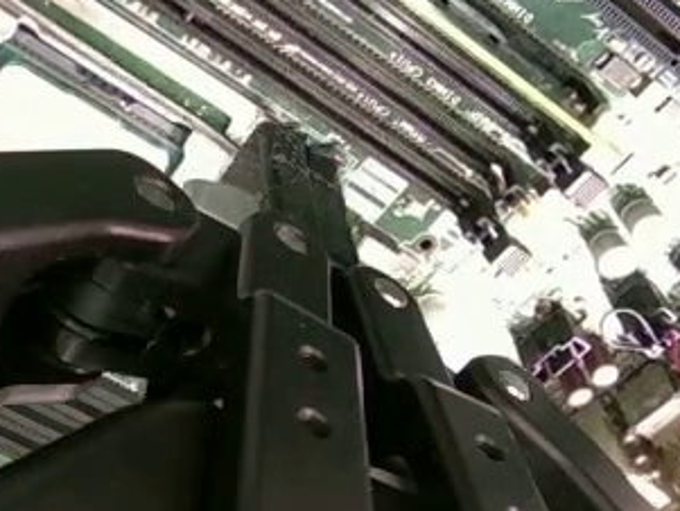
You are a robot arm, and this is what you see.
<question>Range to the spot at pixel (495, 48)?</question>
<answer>Approximately 187 mm.</answer>
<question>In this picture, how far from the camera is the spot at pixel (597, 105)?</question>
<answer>Approximately 185 mm.</answer>
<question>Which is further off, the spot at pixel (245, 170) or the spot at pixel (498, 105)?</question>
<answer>The spot at pixel (498, 105).</answer>
